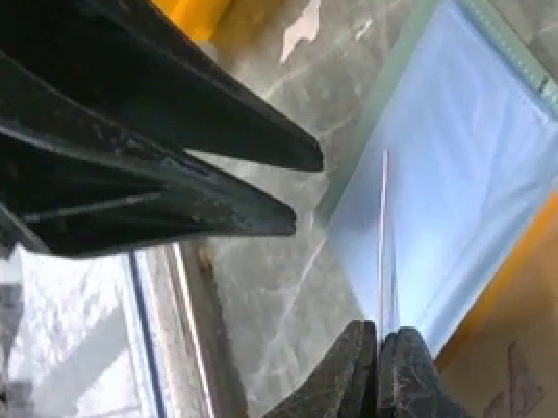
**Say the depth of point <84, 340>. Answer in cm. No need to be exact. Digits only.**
62

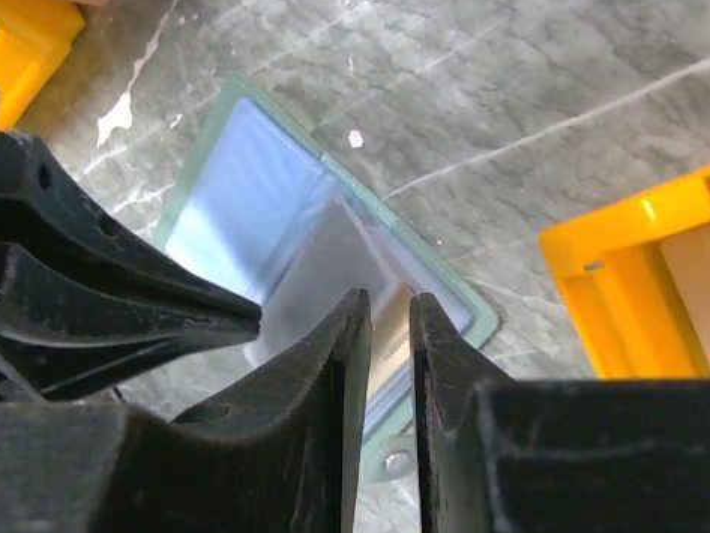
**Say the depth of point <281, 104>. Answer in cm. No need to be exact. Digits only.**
26

